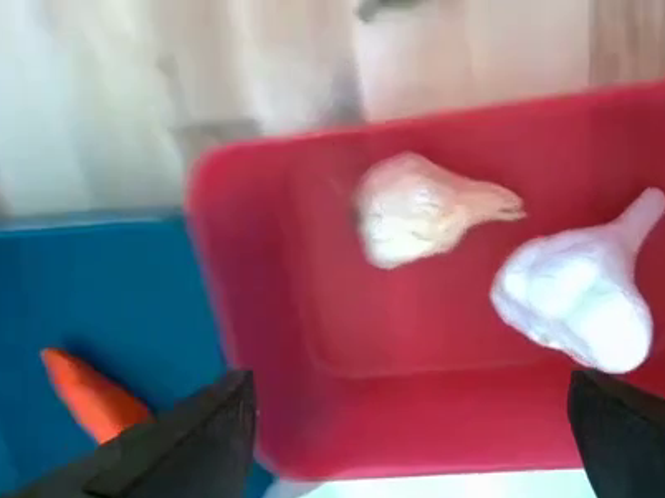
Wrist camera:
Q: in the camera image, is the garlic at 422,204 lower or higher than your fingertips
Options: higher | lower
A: higher
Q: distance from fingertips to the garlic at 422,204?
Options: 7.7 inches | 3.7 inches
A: 3.7 inches
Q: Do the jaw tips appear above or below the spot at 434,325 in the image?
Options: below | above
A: below
